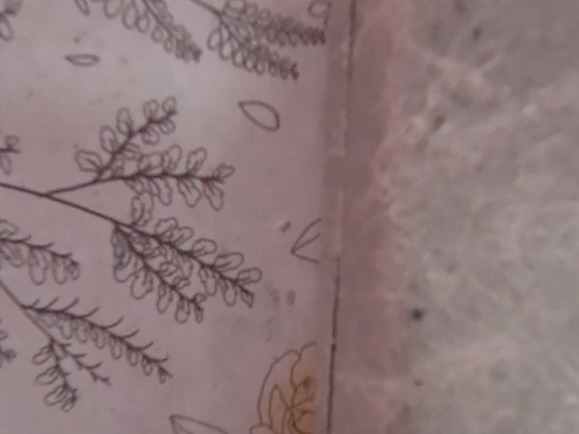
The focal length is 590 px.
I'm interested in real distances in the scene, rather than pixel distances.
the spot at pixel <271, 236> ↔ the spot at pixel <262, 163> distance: 0.011 meters
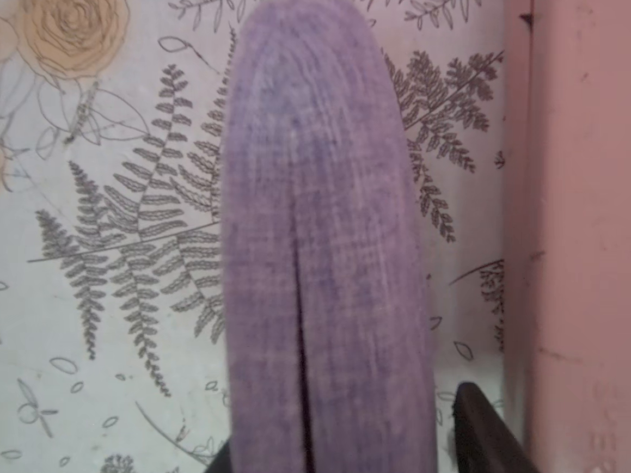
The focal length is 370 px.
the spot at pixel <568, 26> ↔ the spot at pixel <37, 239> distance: 0.162 meters
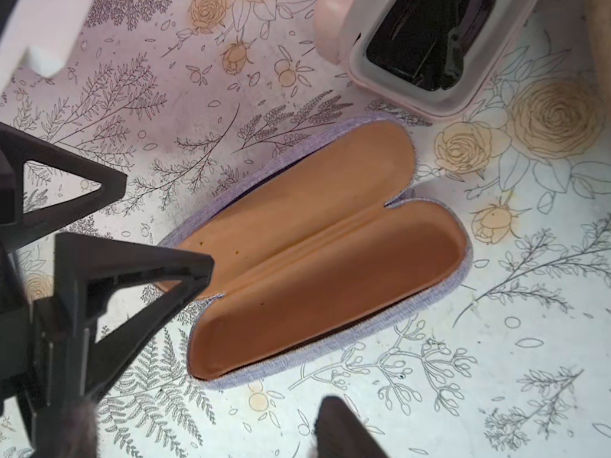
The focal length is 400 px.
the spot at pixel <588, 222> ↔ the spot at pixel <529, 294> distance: 0.043 meters
